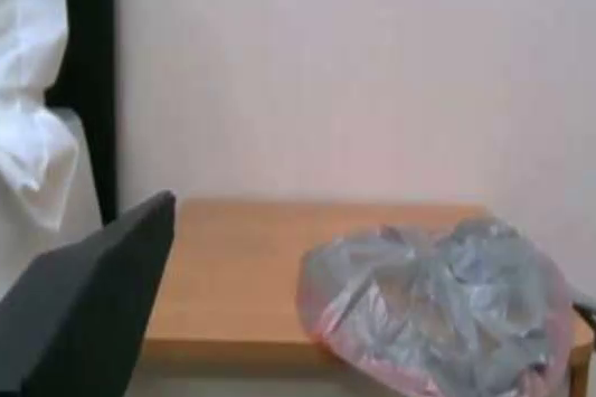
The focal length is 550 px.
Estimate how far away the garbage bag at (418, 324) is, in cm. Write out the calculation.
True span ≈ 20.7 cm
Edge pixels: (310, 334), (572, 310)
Span in pixels = √((572 - 310)² + (334 - 310)²) = 263 px
Depth = focal length · true span / span in pixels = 550 · 20.7 / 263 = 43.3 cm
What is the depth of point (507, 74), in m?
0.708
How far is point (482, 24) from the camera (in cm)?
69.8
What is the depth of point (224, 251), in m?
0.552
